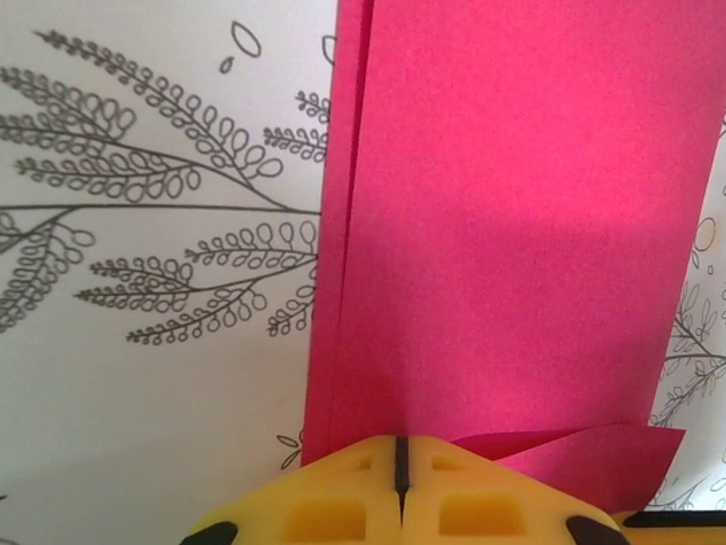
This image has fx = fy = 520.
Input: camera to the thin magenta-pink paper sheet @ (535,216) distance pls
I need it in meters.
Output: roughly 0.095 m
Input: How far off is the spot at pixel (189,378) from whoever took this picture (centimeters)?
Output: roughly 7.3 cm
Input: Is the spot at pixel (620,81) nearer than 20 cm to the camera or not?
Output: yes
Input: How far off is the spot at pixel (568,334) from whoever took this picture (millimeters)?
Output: roughly 109 mm
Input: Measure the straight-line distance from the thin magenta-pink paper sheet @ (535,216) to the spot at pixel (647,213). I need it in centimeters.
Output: roughly 3.5 cm
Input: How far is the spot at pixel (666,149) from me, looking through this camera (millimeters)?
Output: roughly 110 mm
